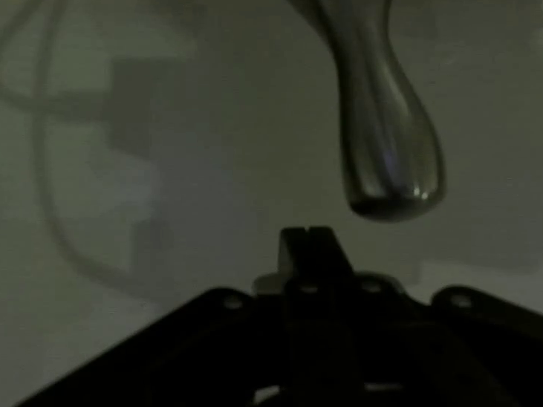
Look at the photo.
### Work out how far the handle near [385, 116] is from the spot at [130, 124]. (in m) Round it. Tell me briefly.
Estimated: 0.15 meters.

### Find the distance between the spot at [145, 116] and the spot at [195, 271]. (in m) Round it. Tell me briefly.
approx 0.08 meters

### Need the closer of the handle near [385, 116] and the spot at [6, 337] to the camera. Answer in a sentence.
The handle near [385, 116] is nearer the lens.

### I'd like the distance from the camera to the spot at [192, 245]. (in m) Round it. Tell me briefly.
Approximately 0.25 meters.

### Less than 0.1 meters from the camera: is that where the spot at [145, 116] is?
no

